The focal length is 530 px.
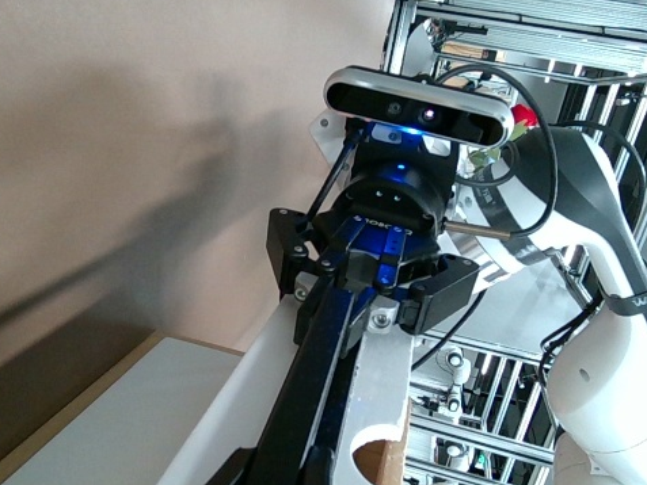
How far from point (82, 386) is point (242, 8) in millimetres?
332

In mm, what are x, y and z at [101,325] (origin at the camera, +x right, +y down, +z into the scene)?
(-151, 57, 350)

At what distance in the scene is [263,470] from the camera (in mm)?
138

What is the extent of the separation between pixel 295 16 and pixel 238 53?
0.161 metres

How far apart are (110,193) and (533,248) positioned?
0.321 metres

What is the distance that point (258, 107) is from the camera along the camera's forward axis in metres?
0.552

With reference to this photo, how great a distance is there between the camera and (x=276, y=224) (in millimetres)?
319

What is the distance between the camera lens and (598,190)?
1.379 feet

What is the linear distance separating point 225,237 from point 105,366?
206 millimetres

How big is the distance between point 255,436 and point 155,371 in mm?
226

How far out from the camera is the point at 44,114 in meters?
0.256

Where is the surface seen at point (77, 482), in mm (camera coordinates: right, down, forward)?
(-140, 137, 286)

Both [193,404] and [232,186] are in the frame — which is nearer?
[193,404]

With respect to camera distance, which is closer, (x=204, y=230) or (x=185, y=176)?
(x=185, y=176)

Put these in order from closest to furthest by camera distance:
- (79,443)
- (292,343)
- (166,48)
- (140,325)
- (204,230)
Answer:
(292,343) → (79,443) → (166,48) → (140,325) → (204,230)

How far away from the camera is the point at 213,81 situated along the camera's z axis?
0.437 metres

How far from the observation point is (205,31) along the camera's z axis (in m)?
0.401

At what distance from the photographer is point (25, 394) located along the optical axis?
0.941 feet

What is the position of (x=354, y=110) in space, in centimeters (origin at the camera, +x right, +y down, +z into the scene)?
(1.7, -7.5, 30.5)

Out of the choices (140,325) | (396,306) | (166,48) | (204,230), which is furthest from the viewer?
(204,230)

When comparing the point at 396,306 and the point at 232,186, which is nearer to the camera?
the point at 396,306

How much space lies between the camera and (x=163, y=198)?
1.302 feet

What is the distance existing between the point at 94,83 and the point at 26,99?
51 mm
